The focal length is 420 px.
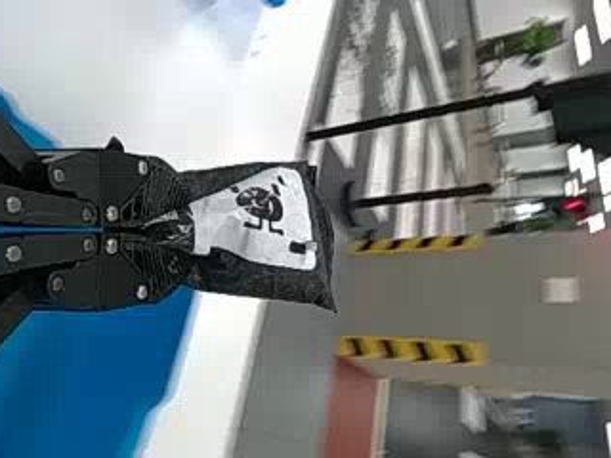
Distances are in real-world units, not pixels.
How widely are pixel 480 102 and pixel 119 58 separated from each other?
177.2cm

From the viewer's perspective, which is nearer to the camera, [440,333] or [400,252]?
[440,333]

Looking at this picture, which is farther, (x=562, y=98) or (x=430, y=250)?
(x=430, y=250)

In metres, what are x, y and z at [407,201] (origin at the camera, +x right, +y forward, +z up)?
(0.658, 2.639, 0.178)

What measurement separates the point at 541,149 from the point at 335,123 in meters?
7.85

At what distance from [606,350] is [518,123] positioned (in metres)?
8.16

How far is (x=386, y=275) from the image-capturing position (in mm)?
2457

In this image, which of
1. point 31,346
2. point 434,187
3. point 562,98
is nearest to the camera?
point 31,346

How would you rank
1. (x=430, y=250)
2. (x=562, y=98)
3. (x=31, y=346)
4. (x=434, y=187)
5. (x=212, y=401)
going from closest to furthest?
(x=31, y=346) < (x=212, y=401) < (x=562, y=98) < (x=430, y=250) < (x=434, y=187)

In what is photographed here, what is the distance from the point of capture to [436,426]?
4152mm

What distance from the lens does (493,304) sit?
6.857 feet

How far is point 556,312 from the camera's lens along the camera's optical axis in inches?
76.00

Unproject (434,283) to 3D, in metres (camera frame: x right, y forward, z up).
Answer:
(0.723, 2.293, -0.305)

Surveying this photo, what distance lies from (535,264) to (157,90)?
2.17 metres

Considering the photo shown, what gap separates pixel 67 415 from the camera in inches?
11.14

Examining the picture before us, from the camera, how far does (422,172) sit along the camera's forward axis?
15.097 ft

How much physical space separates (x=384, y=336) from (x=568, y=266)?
3.291 ft

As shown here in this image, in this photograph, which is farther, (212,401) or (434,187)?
(434,187)

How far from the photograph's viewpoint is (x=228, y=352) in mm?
459

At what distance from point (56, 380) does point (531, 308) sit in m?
2.15

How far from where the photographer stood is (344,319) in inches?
96.29

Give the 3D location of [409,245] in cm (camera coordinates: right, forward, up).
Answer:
(63.2, 248.9, -9.8)

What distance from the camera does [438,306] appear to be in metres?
2.22
